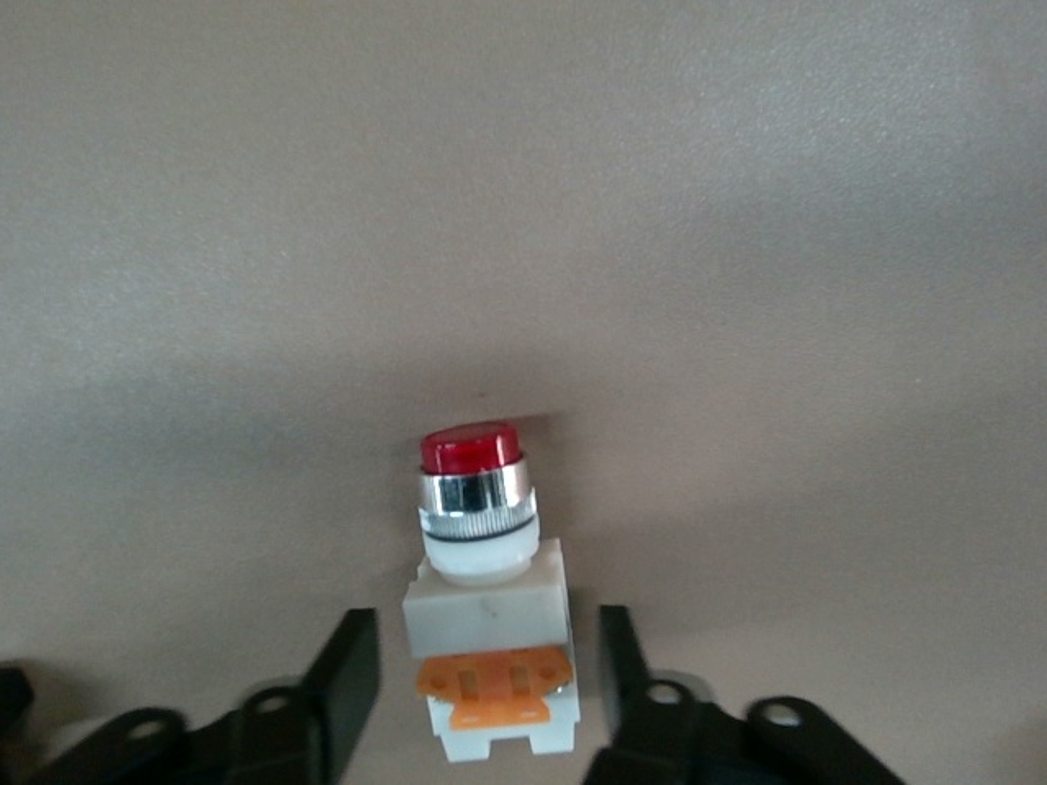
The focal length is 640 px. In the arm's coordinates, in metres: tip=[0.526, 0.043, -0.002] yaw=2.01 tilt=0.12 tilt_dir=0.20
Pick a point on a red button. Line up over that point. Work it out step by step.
Red button: pixel (478, 556)
Spot straight below the gripper: (488, 639)
Gap right in the image ≈ 0.000 m
Gap up in the image ≈ 0.029 m
Image right, in the arm's axes = (cos(yaw), sin(yaw)) = (cos(2.01), sin(2.01)) = (-0.425, 0.905)
Image up, in the arm's axes = (-sin(yaw), cos(yaw)) = (-0.905, -0.425)
Move = gap right * image right + gap up * image up = 0.000 * (-0.425, 0.905) + 0.029 * (-0.905, -0.425) = (-0.026, -0.012) m
New position = tip + move = (0.526, 0.043) + (-0.026, -0.012) = (0.500, 0.031) m
Distance to move = sqrt((-0.026)^2 + (-0.012)^2) = 0.029 m
Lined up to begin with (within 0.02 m)? 0.029 >= 0.02, so no
